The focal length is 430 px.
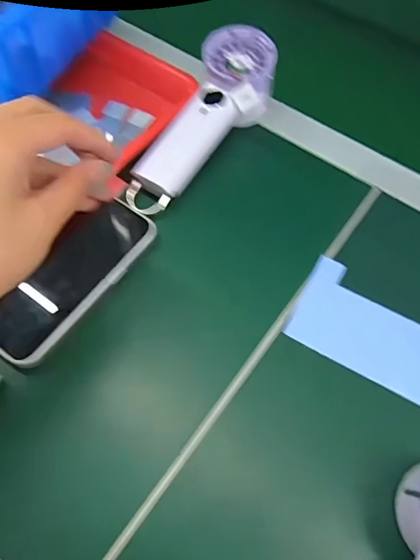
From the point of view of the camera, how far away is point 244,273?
0.405 metres

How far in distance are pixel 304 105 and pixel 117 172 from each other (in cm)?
52.0

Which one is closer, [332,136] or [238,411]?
[238,411]

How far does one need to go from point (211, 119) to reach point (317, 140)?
4.61 inches

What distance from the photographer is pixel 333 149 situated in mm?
425

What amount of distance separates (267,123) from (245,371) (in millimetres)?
256

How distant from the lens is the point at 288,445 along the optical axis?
1.026 ft

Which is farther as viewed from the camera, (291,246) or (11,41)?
(291,246)

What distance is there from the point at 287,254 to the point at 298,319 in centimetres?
10.2

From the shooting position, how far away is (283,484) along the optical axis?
0.303 m

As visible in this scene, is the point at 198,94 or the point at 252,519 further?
the point at 198,94

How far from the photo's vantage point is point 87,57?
434mm

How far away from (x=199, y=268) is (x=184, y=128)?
12.4cm

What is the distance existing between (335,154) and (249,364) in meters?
0.237

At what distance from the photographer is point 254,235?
40.5cm

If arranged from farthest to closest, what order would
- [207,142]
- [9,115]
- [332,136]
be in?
1. [332,136]
2. [207,142]
3. [9,115]

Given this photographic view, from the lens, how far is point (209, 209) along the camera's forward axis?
0.392 metres

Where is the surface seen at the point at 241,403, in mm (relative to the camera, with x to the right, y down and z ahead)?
(24, 94, 326)

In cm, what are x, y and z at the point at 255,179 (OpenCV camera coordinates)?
(4.3, -9.5, 40.4)

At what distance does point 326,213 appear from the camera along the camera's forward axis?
15.95 inches

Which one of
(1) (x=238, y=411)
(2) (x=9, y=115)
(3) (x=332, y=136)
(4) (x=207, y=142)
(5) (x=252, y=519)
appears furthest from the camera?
(3) (x=332, y=136)

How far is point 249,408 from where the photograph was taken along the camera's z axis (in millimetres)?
324

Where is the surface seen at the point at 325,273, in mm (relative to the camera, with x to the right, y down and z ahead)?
(93, -5, 344)
